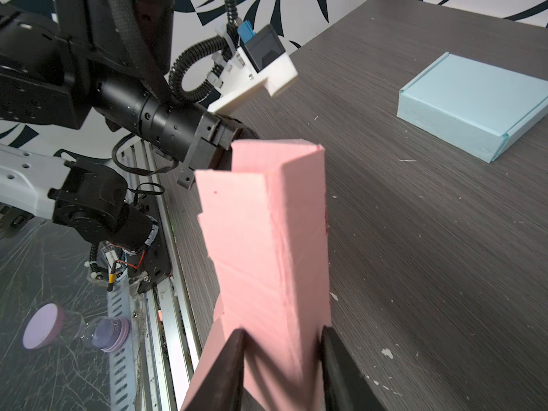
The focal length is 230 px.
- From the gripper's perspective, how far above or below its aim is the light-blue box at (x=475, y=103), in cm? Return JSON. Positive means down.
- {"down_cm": -6.6}
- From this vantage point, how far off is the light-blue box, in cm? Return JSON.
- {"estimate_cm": 30.1}
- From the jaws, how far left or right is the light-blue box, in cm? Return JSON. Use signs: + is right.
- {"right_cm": 25.5}
